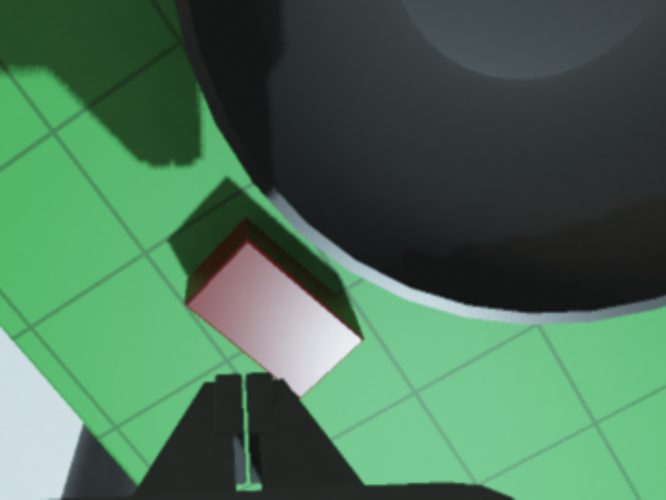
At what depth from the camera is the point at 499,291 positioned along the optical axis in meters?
0.214

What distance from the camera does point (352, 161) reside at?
0.216 m

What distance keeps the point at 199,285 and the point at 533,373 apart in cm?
11.5

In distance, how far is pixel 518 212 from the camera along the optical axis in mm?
229

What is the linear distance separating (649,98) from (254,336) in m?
0.127

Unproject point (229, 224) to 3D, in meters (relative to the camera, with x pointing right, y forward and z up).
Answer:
(-0.031, 0.240, 0.008)

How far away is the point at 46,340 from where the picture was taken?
24.5cm

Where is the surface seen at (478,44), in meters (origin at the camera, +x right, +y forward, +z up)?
(0.039, 0.227, 0.055)

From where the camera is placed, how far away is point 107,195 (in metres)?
0.232

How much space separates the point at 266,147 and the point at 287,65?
25mm

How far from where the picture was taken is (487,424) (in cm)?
27.5

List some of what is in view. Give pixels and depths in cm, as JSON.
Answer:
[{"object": "block", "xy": [271, 308], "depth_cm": 22.8}]

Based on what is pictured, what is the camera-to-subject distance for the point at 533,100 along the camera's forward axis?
0.768 feet

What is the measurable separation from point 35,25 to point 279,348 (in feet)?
0.366

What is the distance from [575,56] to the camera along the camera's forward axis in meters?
0.232
